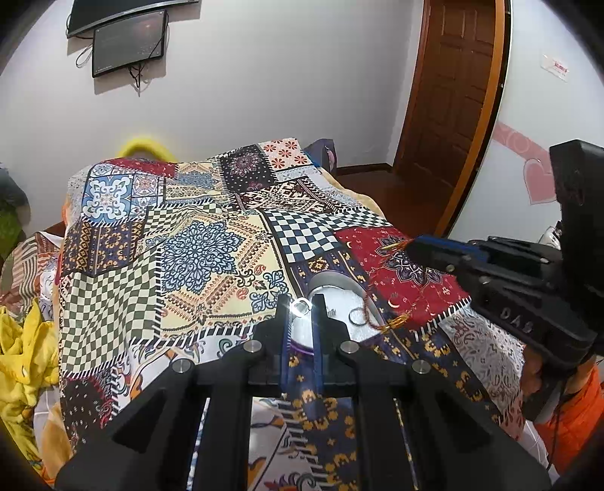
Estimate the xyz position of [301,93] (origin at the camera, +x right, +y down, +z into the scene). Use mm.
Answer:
(-10, -954, 1258)

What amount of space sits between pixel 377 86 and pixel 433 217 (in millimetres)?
1130

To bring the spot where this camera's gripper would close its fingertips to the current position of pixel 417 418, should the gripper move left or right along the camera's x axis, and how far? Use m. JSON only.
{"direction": "right", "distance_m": 0.035}

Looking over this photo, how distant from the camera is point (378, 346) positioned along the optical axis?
22.0 centimetres

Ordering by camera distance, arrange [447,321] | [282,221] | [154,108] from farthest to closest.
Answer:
[154,108]
[282,221]
[447,321]

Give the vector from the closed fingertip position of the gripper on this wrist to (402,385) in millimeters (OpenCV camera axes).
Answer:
(33, 12, -69)

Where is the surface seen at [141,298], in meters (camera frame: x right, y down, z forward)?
(-0.207, 0.070, 0.238)

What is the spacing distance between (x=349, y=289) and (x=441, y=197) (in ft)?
5.863

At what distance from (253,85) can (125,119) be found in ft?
2.448

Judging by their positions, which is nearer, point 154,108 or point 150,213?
point 150,213

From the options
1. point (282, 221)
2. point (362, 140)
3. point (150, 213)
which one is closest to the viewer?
point (282, 221)

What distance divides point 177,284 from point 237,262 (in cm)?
8.5

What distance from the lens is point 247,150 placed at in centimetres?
69.3

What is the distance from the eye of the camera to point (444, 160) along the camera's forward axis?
1.492 metres

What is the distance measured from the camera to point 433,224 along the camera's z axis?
5.029 feet

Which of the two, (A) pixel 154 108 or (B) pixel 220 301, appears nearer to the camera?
(B) pixel 220 301

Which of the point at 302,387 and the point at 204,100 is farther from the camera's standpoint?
the point at 204,100

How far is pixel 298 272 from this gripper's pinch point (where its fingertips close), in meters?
0.171

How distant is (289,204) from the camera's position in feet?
1.764

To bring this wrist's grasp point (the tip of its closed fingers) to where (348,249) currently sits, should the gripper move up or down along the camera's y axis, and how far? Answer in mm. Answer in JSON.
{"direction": "up", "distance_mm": 27}

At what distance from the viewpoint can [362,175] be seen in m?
1.997

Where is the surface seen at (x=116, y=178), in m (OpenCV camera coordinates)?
(-0.439, -0.153, 0.399)

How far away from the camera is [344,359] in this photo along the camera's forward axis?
0.074 m

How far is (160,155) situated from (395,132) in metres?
1.914

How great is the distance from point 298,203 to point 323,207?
7.2cm

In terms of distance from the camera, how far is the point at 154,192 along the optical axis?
0.442 metres

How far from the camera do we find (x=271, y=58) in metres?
1.015
